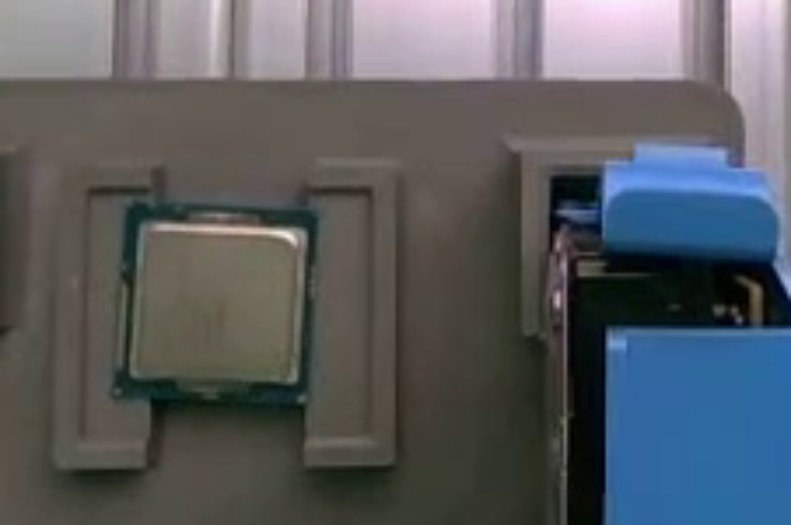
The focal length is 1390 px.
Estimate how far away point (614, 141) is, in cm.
28.2
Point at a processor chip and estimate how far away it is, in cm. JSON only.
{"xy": [215, 299], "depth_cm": 26.3}
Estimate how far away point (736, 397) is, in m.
0.126
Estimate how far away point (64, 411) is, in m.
0.262
